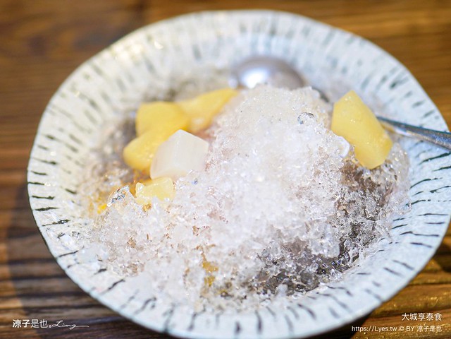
The camera is separated from the yellow fruit chunk near (361, 130) by 11 inches.
From the look of it, the white jelly cube near (179, 156) is 11 inches from the camera.
Looking at the ice shaving and the point at (100, 74), the one further back is the point at (100, 74).
The point at (166, 54) lies at roughly 14 inches from the camera.
